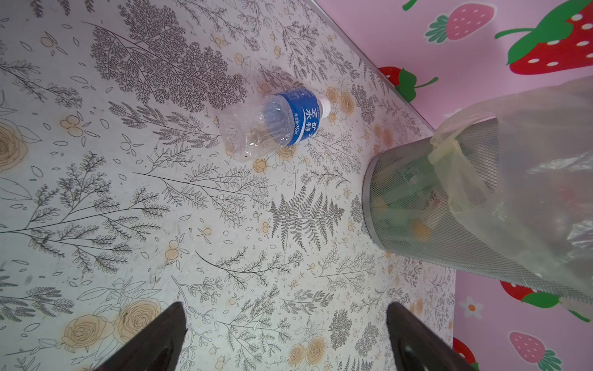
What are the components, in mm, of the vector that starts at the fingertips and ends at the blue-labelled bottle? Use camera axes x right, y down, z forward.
0, -142, 152

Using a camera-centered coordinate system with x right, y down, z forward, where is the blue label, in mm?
17, -111, 258

